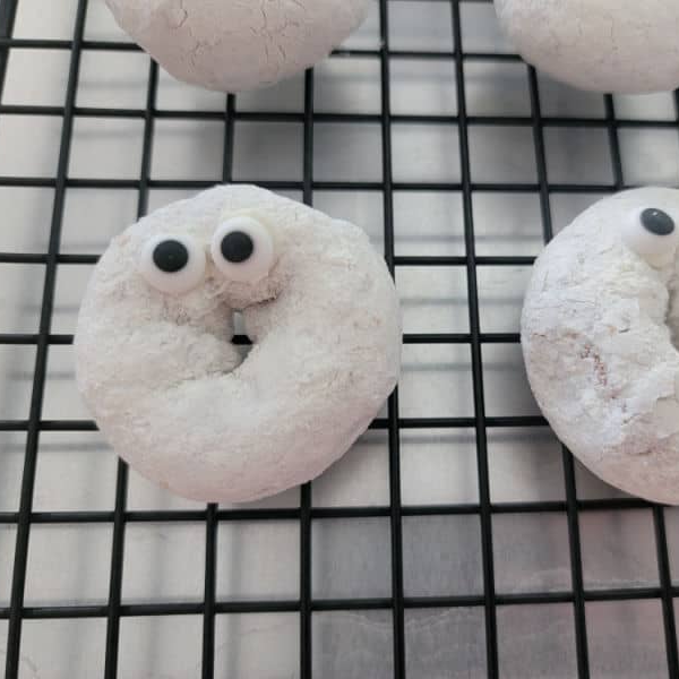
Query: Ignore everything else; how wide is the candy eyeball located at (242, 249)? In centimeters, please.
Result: 1.1 cm
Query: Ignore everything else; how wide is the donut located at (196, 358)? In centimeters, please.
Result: 5.7 cm
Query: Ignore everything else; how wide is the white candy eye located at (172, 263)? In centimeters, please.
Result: 1.1 cm
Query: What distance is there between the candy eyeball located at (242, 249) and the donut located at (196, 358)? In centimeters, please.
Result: 2.2 cm
